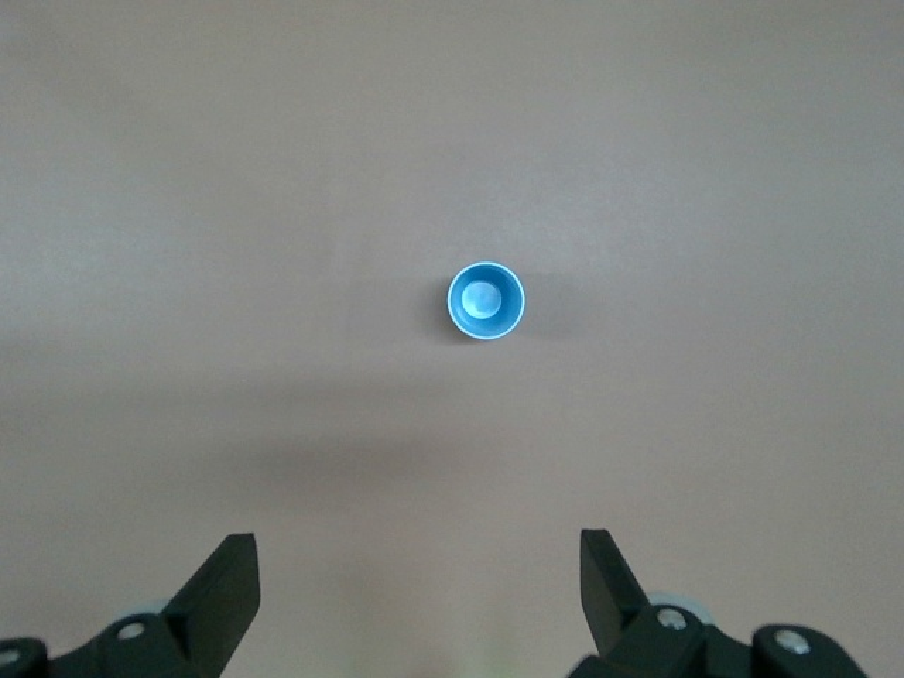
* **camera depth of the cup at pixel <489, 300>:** 25.5 inches
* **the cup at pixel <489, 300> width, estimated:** 3.4 inches
